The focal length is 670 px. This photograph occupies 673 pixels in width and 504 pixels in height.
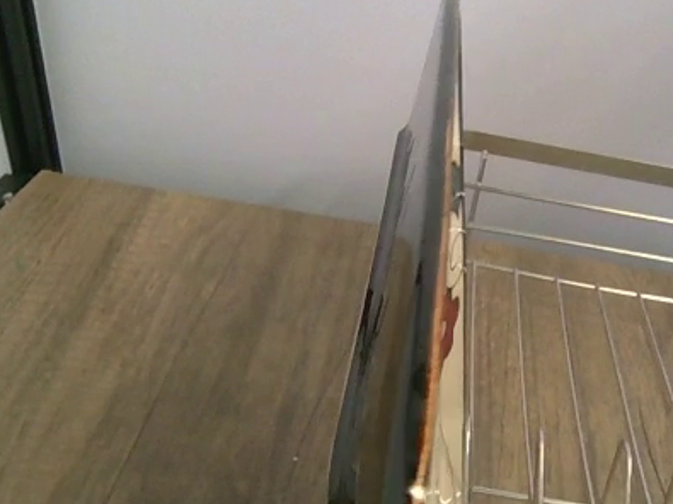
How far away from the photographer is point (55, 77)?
58.4 cm

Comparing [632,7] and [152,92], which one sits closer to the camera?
[632,7]

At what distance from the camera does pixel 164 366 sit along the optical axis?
39.3 centimetres

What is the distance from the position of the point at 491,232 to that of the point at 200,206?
9.77 inches

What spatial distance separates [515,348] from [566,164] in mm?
124

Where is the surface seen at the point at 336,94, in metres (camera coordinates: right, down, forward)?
(0.001, -0.126, 0.552)

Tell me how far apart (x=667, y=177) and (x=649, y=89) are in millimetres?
127

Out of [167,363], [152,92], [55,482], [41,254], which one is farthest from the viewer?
[152,92]

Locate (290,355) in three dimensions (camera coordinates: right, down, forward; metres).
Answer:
(-0.028, 0.063, 0.410)

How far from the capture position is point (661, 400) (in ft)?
1.31

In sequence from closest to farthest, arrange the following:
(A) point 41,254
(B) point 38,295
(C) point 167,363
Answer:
(C) point 167,363 → (B) point 38,295 → (A) point 41,254

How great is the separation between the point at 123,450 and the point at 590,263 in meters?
0.38

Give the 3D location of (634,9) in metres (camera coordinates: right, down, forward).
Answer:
(0.217, -0.177, 0.479)

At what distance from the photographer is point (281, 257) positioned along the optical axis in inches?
19.36

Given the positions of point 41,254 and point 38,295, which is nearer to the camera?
point 38,295

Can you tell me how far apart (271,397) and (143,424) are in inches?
2.71

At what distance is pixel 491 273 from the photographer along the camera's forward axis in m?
0.50

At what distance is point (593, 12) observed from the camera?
19.11 inches

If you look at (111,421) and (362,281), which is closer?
(111,421)

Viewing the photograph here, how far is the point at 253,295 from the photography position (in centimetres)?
45.3

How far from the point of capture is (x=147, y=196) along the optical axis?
54.2 centimetres

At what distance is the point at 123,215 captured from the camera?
1.701 feet

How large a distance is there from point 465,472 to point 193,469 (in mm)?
142
